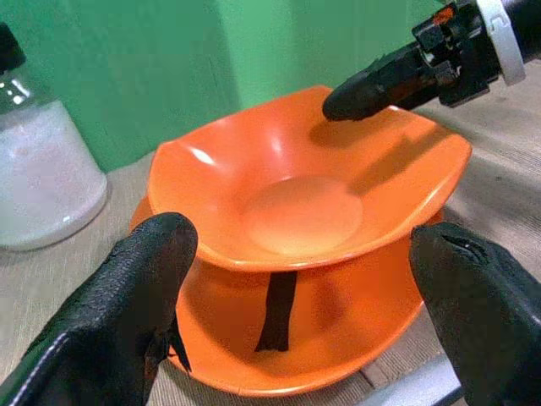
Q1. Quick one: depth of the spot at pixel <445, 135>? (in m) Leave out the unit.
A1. 0.217

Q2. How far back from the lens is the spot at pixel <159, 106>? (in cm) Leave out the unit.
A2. 38.5

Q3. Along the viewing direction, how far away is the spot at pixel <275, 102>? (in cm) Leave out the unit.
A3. 30.9

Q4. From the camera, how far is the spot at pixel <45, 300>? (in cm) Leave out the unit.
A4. 26.3

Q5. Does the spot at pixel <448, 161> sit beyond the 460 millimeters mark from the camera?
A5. no

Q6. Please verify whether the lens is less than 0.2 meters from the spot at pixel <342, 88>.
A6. no

